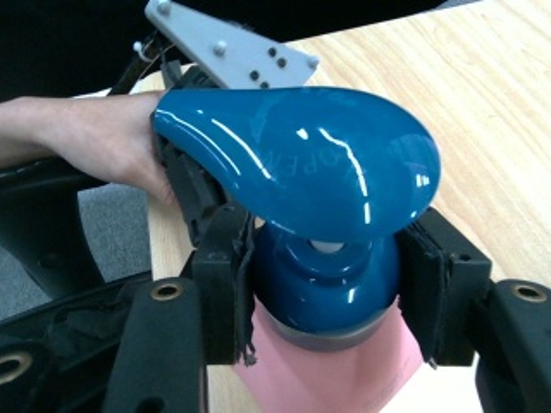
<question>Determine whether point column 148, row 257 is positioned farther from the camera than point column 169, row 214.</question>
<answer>yes</answer>
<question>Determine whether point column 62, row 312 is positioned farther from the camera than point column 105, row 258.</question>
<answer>no</answer>
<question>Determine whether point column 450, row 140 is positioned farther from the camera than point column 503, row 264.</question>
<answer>yes</answer>
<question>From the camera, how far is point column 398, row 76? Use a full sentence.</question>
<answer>The camera sees point column 398, row 76 at a depth of 37.2 centimeters.</answer>
